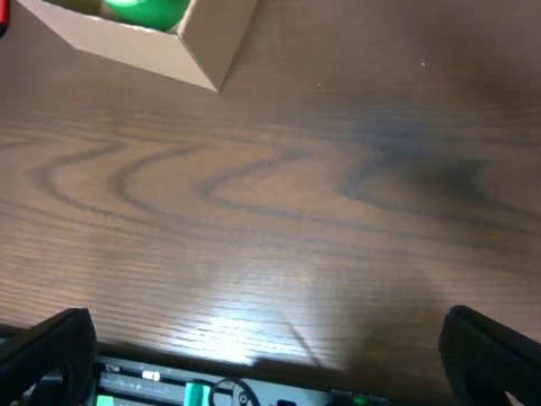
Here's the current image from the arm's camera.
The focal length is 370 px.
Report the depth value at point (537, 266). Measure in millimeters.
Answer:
The depth is 295 millimeters.
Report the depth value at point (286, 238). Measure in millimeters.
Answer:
The depth is 337 millimeters.
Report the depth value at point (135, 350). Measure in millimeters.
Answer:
The depth is 345 millimeters.
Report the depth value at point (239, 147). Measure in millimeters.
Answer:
The depth is 361 millimeters.
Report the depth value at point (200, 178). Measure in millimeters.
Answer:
The depth is 363 millimeters.
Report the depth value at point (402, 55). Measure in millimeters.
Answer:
The depth is 346 millimeters.
